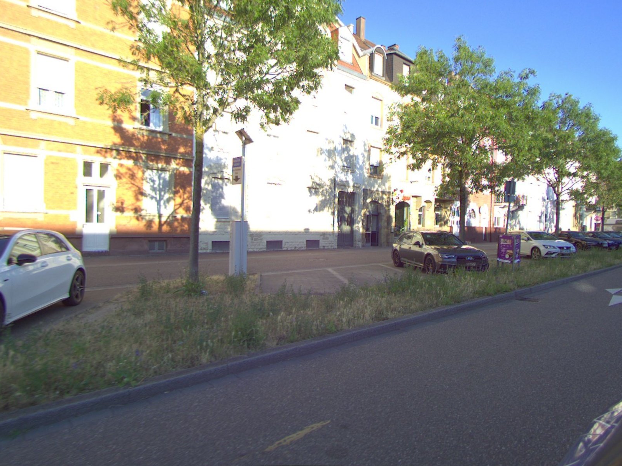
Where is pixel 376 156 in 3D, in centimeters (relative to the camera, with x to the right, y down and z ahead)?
(450, -513, 2690)

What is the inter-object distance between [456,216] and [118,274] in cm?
3031

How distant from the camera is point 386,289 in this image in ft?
29.0

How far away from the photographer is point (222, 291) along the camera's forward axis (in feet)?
26.1

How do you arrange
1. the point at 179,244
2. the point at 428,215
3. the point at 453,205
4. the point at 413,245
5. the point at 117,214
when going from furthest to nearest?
the point at 453,205
the point at 428,215
the point at 179,244
the point at 117,214
the point at 413,245

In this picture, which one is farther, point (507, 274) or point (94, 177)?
point (94, 177)

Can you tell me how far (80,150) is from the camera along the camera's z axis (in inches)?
568

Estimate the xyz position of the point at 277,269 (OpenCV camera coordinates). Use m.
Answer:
(-1.18, 1.23, 13.40)

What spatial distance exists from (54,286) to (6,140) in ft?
32.5

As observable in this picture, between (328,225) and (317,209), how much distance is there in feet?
3.87

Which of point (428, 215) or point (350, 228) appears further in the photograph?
point (428, 215)

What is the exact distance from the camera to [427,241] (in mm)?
13419

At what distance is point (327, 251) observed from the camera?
2097 centimetres

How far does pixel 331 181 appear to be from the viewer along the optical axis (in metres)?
23.4

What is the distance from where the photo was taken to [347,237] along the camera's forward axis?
25309 millimetres

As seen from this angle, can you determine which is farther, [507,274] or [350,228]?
[350,228]

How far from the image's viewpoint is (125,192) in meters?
15.6

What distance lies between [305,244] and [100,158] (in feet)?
37.1

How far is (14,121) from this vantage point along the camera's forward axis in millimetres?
13039

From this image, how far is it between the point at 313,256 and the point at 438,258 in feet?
22.2

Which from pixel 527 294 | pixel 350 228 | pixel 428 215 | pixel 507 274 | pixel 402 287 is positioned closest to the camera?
pixel 402 287

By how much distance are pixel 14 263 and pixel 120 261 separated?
929cm

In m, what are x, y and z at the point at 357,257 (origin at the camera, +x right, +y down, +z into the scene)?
(2.14, 1.11, 18.07)
